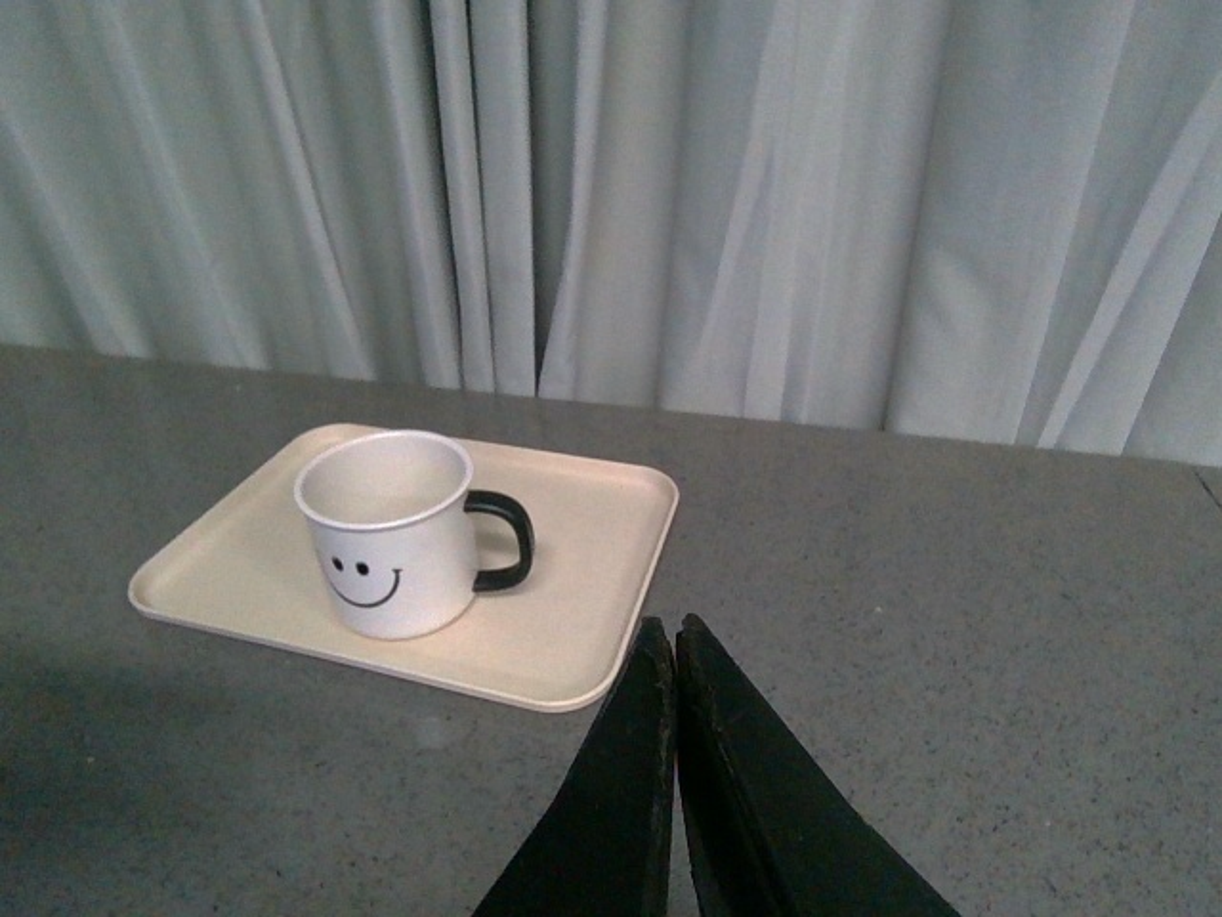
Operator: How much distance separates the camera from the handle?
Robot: 408mm
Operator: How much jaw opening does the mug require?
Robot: 103mm
